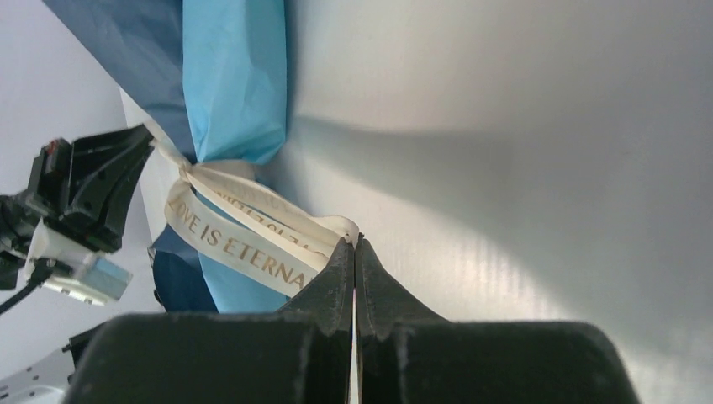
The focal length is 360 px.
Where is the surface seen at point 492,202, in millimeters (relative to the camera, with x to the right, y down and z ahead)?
(49, 0, 133)

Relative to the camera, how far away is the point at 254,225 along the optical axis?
173 millimetres

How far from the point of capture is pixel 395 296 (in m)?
0.086

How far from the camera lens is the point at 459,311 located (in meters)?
0.156

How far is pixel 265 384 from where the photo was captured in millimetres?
29

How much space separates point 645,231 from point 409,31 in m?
0.106

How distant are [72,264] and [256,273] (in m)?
0.179

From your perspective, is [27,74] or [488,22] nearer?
[488,22]

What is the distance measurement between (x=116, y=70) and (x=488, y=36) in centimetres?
23.2

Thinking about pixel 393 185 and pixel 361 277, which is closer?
pixel 361 277

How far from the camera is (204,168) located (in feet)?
0.694

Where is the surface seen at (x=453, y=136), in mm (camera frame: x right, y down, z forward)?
(36, -25, 139)

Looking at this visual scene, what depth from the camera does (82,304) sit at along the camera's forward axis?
28.38 inches

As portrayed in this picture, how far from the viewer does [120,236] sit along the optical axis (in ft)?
1.048

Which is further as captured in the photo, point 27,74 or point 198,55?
point 27,74

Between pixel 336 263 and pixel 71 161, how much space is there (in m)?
0.331

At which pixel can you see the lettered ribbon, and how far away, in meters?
(235, 241), 0.186 meters

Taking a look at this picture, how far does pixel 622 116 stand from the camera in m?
0.097
